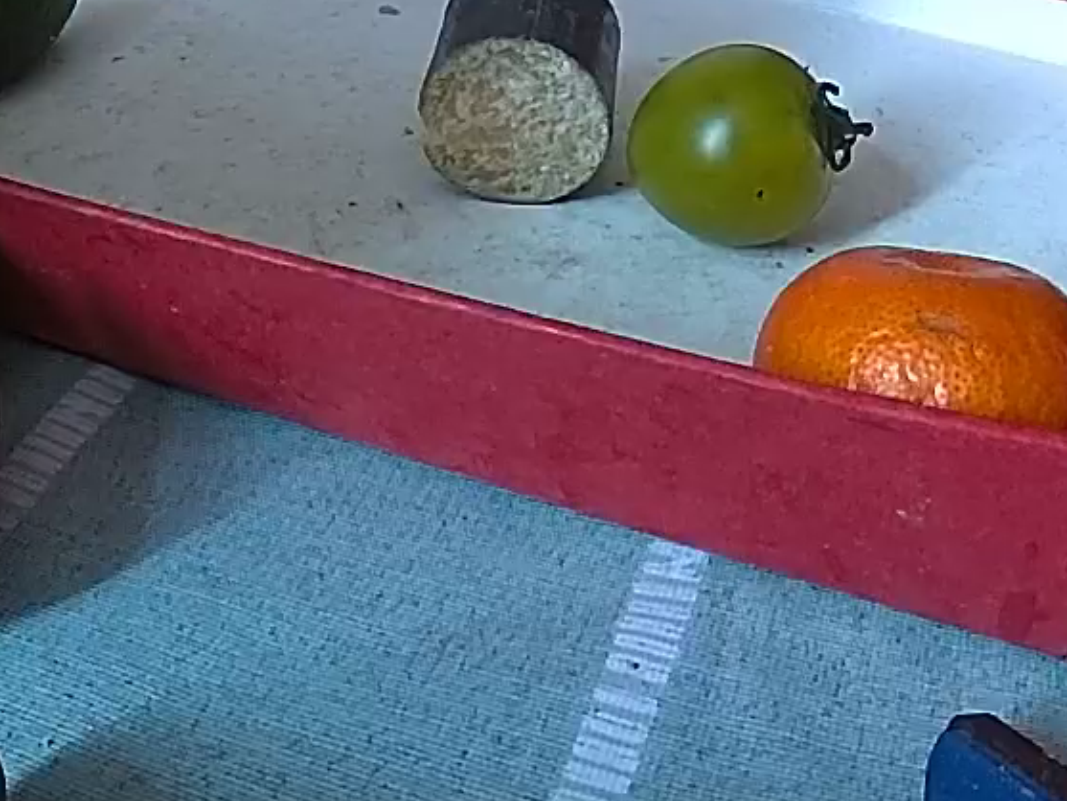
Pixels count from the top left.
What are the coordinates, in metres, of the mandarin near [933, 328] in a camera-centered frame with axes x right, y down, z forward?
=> 0.056, -0.009, 0.168
